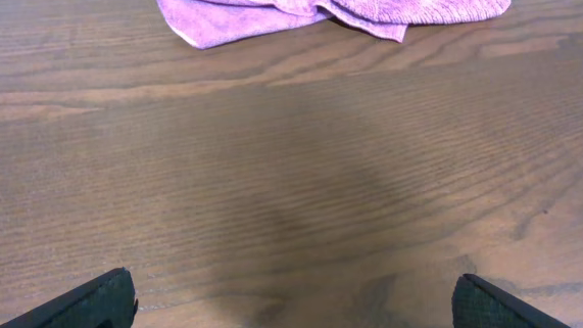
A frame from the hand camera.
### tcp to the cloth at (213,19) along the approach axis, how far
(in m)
About 0.255 m.

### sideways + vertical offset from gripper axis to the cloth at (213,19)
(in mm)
The gripper should go 71 mm to the left and 77 mm up.

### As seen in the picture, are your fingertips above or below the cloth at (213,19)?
In the picture, the fingertips are below the cloth at (213,19).

